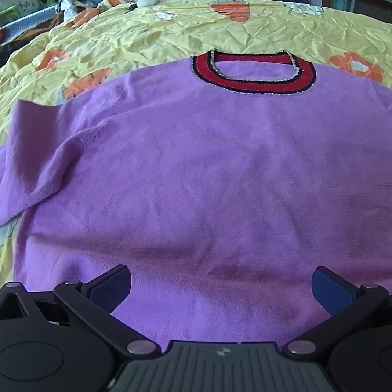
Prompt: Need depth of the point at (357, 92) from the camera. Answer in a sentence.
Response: From where the picture was taken, the point at (357, 92) is about 30.9 cm away.

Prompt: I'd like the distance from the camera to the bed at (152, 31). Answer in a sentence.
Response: The z-distance from the camera to the bed at (152, 31) is 46.2 cm.

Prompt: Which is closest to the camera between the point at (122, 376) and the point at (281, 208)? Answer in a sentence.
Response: Measured from the camera, the closer of the point at (122, 376) and the point at (281, 208) is the point at (122, 376).

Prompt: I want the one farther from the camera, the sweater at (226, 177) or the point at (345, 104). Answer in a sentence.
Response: Measured from the camera, the farther of the sweater at (226, 177) and the point at (345, 104) is the point at (345, 104).

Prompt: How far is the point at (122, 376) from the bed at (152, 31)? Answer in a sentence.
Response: The vector from the point at (122, 376) to the bed at (152, 31) has a length of 55.1 cm.

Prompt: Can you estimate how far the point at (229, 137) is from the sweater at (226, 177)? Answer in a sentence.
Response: distance from the sweater at (226, 177) to the point at (229, 137) is roughly 5.3 cm

